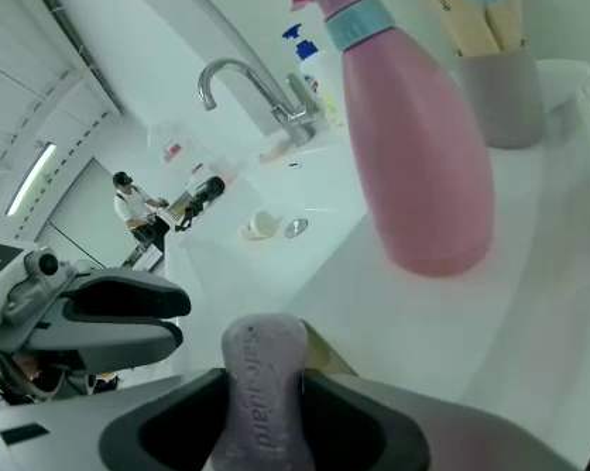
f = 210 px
Measured from the camera, pixel x=281, y=420 is 7.5 centimeters away.
Going straight from pixel x=281, y=420 to pixel x=105, y=193 covers 520.6 centimeters.
Pixel x=455, y=200 and pixel x=364, y=367 sit about 10.6 centimeters from each other.
The distance between the lens and pixel x=364, y=367 is 11.6 centimeters.
Relative to the camera, pixel x=146, y=113 sits at a depth of 187.5 centimeters.
Of pixel x=388, y=90 and pixel x=105, y=193, nearest the camera position is pixel x=388, y=90.
